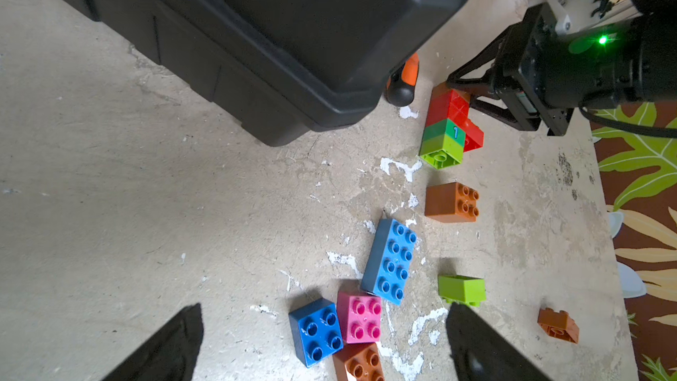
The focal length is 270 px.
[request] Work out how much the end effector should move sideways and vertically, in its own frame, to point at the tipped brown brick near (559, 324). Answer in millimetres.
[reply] Go 294 millimetres right and 231 millimetres down.
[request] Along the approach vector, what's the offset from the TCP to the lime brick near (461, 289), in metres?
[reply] The lime brick near (461, 289): 0.122 metres.
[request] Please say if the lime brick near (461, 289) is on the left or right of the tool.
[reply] I'm going with right.
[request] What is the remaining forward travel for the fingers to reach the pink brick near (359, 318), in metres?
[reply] Estimated 0.078 metres.
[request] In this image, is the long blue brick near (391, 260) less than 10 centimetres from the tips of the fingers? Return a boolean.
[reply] False
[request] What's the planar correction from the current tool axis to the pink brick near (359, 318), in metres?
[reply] Shift 0.024 metres right and 0.107 metres down.
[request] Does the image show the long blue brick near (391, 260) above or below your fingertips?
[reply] The long blue brick near (391, 260) appears above the fingertips in the image.
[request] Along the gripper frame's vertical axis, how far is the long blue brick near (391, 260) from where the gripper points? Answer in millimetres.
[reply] Move the gripper 87 millimetres down.
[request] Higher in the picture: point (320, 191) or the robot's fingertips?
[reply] Point (320, 191) is higher in the picture.
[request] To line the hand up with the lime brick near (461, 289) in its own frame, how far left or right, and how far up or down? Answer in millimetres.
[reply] Move 130 millimetres right and 127 millimetres down.
